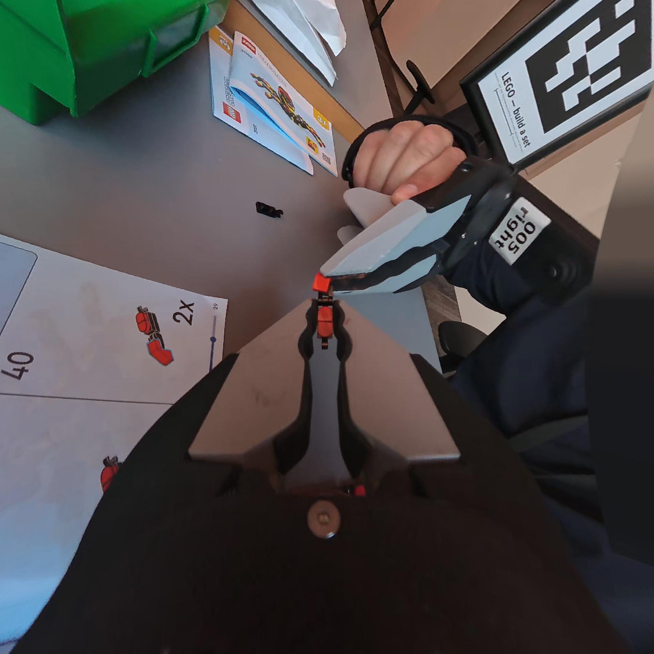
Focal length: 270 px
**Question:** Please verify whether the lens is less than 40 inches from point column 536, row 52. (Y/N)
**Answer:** Y

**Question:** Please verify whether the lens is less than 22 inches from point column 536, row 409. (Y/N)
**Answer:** Y

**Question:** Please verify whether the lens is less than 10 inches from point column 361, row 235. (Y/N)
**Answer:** Y

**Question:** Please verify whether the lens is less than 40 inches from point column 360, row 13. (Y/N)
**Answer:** Y

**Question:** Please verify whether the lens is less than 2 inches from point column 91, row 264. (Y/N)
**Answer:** N

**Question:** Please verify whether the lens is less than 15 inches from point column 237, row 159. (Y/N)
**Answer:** Y

